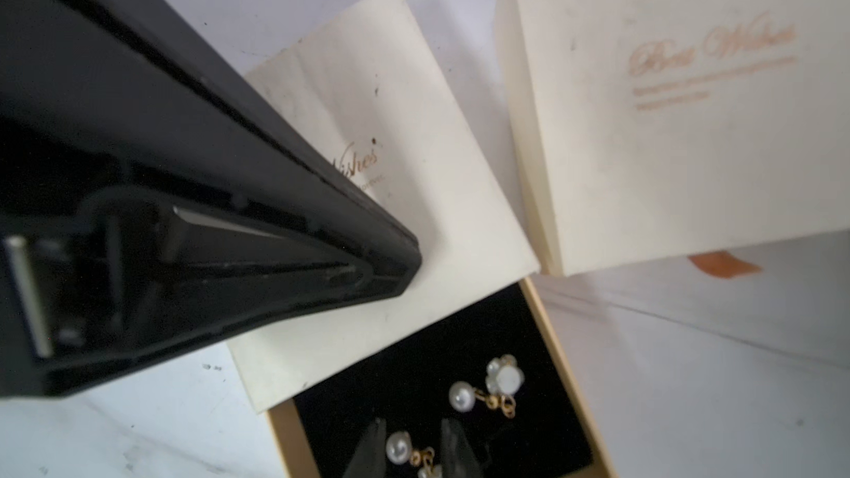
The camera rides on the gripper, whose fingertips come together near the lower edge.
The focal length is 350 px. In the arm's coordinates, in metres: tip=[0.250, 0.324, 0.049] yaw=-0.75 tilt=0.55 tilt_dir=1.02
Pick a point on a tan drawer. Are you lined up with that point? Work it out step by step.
Tan drawer: pixel (586, 413)
Spot straight below the gripper: (419, 426)
Error right in the image ≈ 0.048 m
Error up in the image ≈ 0.008 m
Image right, in the arm's axes = (cos(yaw), sin(yaw)) = (cos(-0.75), sin(-0.75)) = (0.732, -0.682)
Image up, in the arm's axes = (-sin(yaw), cos(yaw)) = (0.682, 0.732)
Move = error right * image right + error up * image up = 0.048 * (0.732, -0.682) + 0.008 * (0.682, 0.732) = (0.041, -0.027) m
New position = tip + move = (0.250, 0.324) + (0.041, -0.027) = (0.291, 0.297) m
Length of the move = sqrt(0.041^2 + (-0.027)^2) = 0.049 m
Lined up (within 0.02 m)? 0.049 >= 0.02, so no
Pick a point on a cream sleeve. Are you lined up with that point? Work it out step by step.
Cream sleeve: pixel (397, 164)
Spot straight below the gripper: (419, 426)
Error right in the image ≈ -0.005 m
Error up in the image ≈ 0.073 m
Image right, in the arm's axes = (cos(yaw), sin(yaw)) = (cos(-0.75), sin(-0.75)) = (0.732, -0.682)
Image up, in the arm's axes = (-sin(yaw), cos(yaw)) = (0.682, 0.732)
Move = error right * image right + error up * image up = -0.005 * (0.732, -0.682) + 0.073 * (0.682, 0.732) = (0.046, 0.057) m
New position = tip + move = (0.250, 0.324) + (0.046, 0.057) = (0.296, 0.381) m
Length of the move = sqrt(0.046^2 + 0.057^2) = 0.073 m
Lined up (within 0.02 m)? 0.073 >= 0.02, so no
